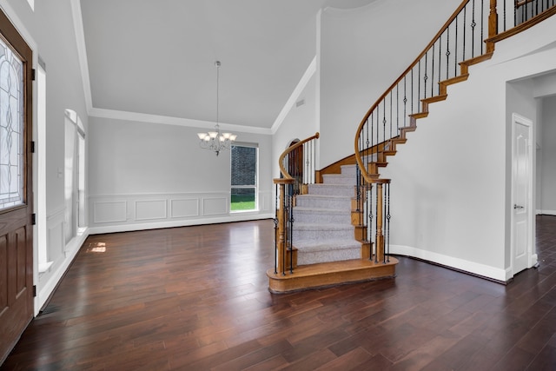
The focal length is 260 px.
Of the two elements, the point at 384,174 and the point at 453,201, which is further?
the point at 384,174

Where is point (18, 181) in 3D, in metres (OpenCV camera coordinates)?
(-2.06, -0.03, 2.10)

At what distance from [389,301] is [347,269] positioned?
0.56m

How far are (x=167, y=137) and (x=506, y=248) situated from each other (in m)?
6.83

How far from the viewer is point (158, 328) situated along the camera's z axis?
215 cm

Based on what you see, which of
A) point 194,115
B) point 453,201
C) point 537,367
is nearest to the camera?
point 537,367

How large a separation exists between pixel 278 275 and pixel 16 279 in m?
2.19

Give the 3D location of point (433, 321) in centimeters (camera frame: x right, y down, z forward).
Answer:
(133, 116, 226)

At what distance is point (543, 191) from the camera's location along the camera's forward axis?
8.73 m

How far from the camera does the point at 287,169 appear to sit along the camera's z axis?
6.80 meters

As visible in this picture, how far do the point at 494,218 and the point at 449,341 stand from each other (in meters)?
1.98

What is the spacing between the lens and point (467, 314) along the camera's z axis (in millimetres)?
2381

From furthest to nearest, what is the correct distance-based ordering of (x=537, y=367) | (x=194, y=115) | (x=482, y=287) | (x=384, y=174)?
(x=194, y=115) → (x=384, y=174) → (x=482, y=287) → (x=537, y=367)

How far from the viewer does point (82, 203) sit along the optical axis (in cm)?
529

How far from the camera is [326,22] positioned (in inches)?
201

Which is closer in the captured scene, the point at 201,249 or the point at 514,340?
the point at 514,340

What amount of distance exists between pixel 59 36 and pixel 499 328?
539cm

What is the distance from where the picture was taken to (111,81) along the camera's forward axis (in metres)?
5.27

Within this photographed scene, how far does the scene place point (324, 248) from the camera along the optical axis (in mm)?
3273

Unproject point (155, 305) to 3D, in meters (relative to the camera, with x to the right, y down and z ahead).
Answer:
(-1.19, 1.17, 2.57)

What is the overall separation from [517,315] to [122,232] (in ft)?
22.3

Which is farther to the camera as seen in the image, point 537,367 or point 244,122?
point 244,122

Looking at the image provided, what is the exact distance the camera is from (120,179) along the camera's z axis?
613 cm
